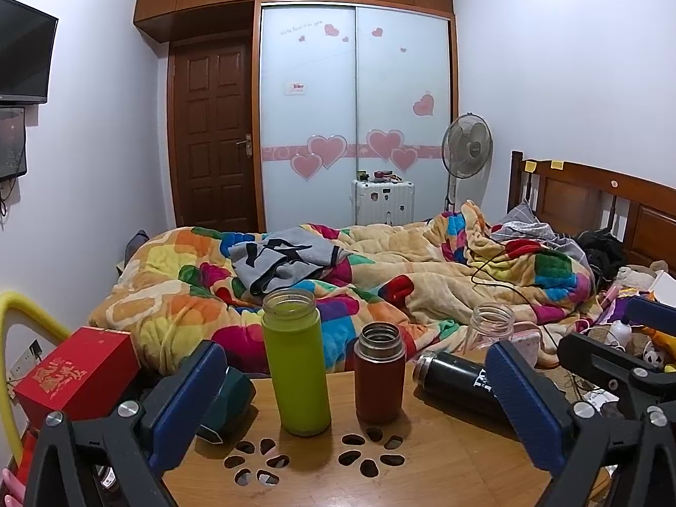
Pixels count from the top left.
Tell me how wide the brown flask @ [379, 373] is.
about 0.058 metres
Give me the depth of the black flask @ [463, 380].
about 0.359 metres
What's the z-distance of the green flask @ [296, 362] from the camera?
about 0.302 metres
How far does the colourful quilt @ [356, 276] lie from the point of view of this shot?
about 0.919 metres
